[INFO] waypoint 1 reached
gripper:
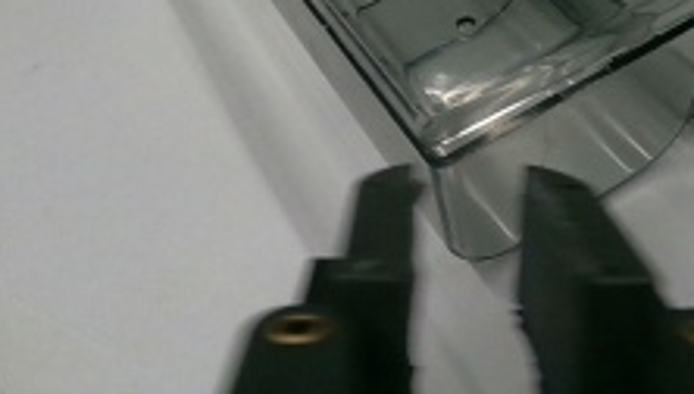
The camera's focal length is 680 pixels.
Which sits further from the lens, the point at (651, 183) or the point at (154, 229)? The point at (154, 229).
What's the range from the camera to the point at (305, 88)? 18.6 cm.
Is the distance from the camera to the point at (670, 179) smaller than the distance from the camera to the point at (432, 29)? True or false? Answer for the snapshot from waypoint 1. True.
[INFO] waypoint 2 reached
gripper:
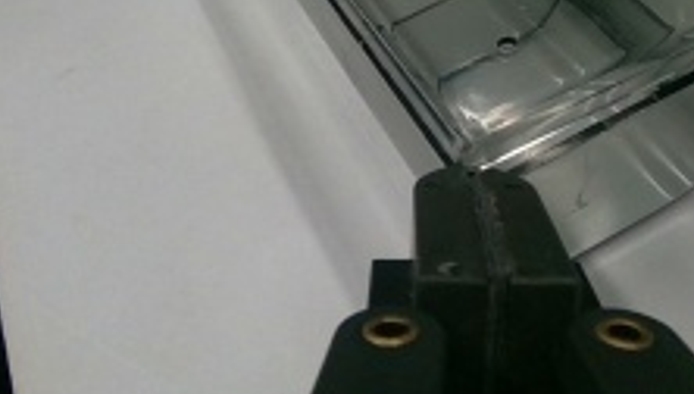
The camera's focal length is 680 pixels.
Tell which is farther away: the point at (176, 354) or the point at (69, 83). The point at (69, 83).
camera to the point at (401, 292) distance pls 8.4 cm.
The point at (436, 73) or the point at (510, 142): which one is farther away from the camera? The point at (436, 73).
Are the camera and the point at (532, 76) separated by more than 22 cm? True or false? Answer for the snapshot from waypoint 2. False.
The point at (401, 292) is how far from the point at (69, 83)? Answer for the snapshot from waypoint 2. 16.3 cm.
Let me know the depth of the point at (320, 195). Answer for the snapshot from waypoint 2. 16.7 cm.
